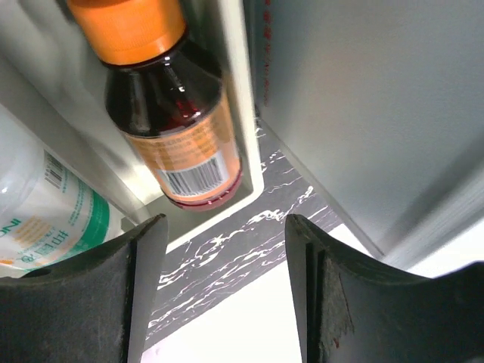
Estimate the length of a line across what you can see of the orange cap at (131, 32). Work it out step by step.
Actual size ~ 2.7 cm
Edge pixels: (84, 32), (183, 32)
Apparent size = 183 - 84 = 99 px
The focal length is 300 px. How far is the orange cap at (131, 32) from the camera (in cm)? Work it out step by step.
Distance = focal length * actual size / apparent size = 300 * 2.7 / 99 = 8.2 cm
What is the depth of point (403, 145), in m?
0.085
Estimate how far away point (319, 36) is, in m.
0.096
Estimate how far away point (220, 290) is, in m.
0.453
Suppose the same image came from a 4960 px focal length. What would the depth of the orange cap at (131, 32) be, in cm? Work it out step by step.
Distance = focal length * actual size / apparent size = 4960 * 2.7 / 99 = 135.3 cm
